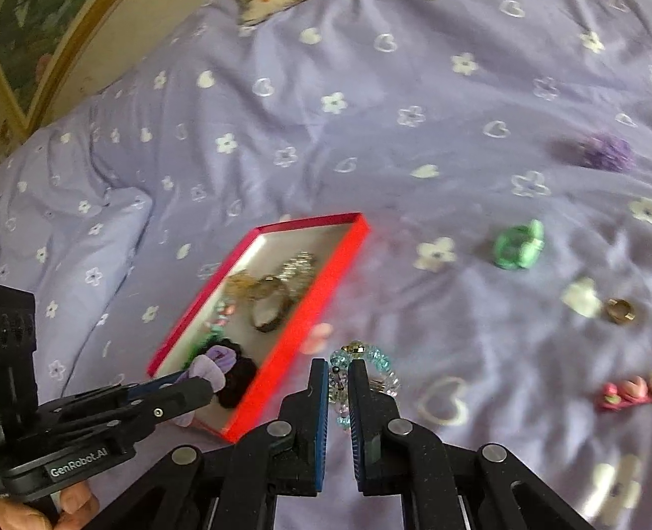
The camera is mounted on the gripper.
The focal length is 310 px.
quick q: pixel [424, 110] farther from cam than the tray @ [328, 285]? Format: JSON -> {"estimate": true}
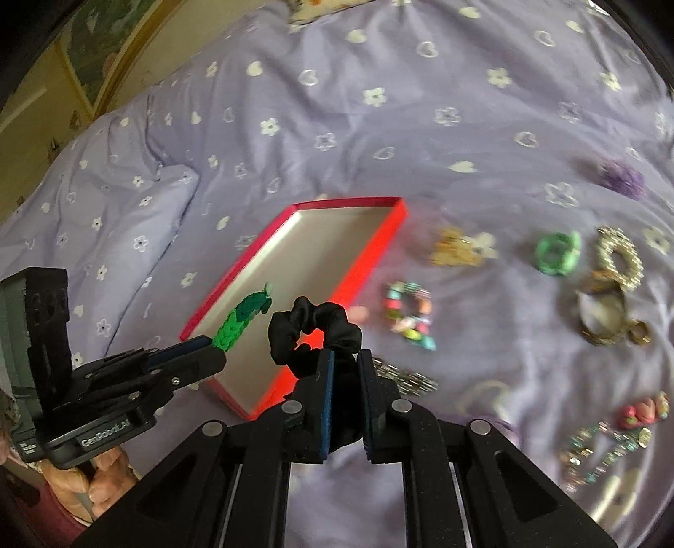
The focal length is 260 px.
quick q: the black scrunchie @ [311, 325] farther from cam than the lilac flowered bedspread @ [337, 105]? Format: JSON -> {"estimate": false}
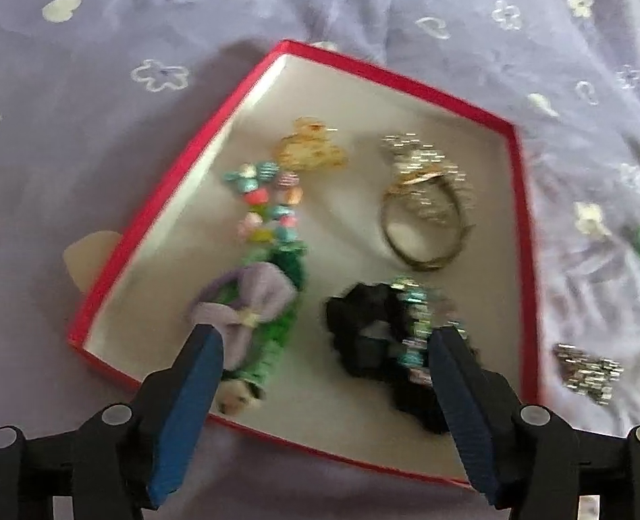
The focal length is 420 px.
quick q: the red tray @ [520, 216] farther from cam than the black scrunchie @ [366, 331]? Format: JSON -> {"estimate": true}
